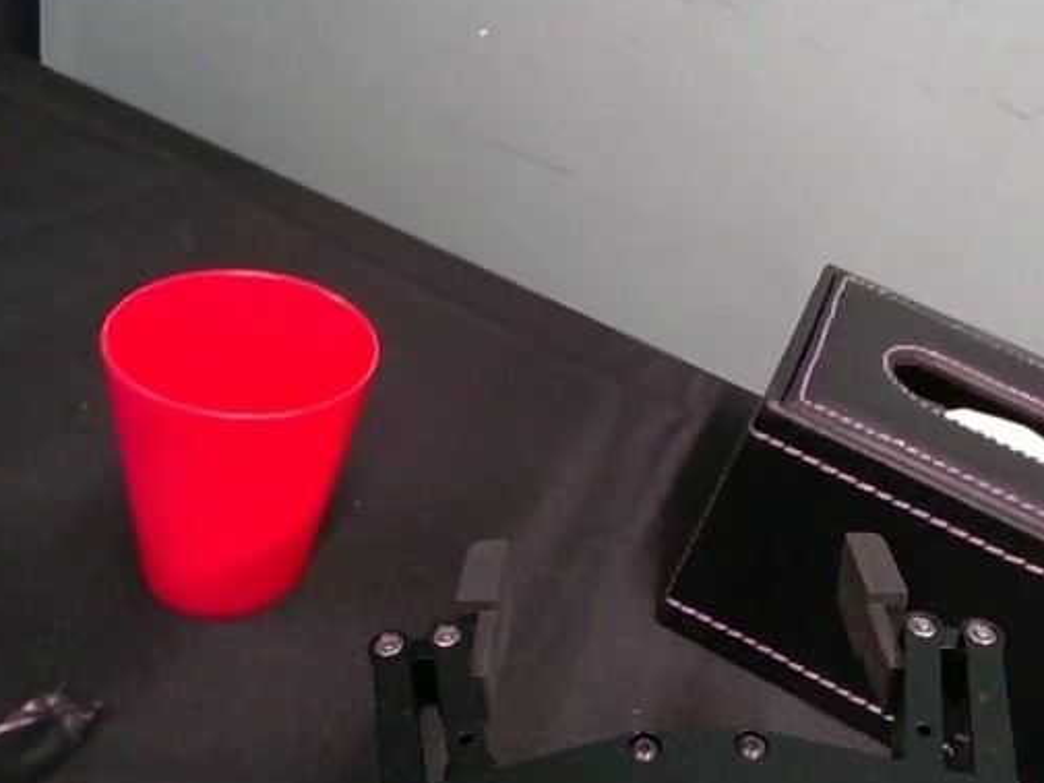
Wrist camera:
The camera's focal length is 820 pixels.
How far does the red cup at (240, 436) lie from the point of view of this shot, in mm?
roughly 182 mm
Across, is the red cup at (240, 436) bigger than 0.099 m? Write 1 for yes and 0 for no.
0
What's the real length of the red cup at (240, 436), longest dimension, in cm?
roughly 9.4 cm
